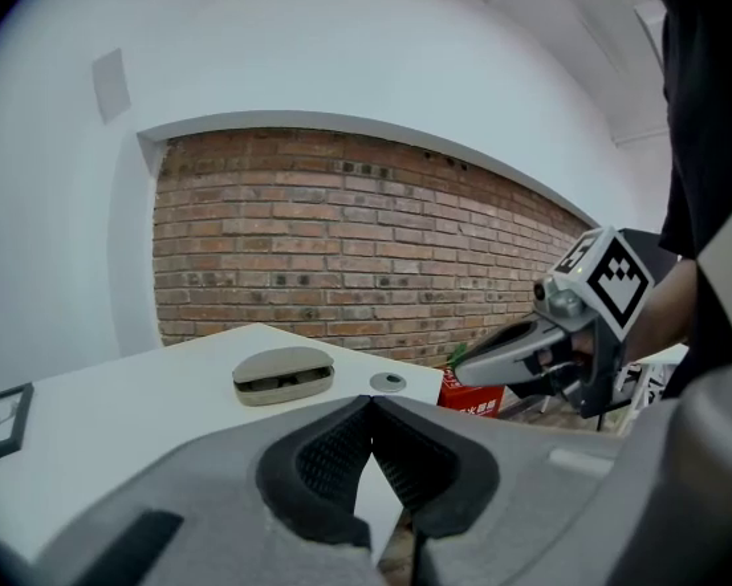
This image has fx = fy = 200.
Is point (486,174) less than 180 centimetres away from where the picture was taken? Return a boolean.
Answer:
true
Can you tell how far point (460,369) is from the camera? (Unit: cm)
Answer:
I'd estimate 14.6 centimetres.
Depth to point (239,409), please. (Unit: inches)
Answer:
Approximately 9.3 inches.
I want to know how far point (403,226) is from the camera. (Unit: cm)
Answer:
Somewhere near 74.3 centimetres.
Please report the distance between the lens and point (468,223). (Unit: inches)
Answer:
32.0 inches, roughly.
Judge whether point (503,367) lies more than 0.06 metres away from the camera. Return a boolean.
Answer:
true
